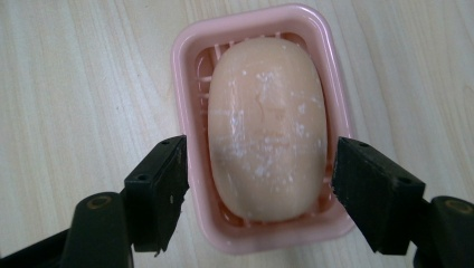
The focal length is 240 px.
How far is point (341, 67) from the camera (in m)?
0.155
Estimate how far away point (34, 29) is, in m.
0.167
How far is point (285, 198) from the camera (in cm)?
11.1
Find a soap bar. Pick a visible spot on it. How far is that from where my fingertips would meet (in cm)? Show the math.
Where the fingertips would meet: pixel (255, 148), depth: about 11.2 cm
Soap bar: pixel (267, 134), depth: about 11.0 cm
Ahead = object depth - fingertip depth = 11.0 - 11.2 = -0.2 cm
Right of the fingertips: about 0.5 cm
Down from the fingertips: about -0.6 cm
Total distance = sqrt(ahead^2 + right^2 + down^2) = sqrt((-0.2)^2 + 0.5^2 + (-0.6)^2) = 0.8 cm
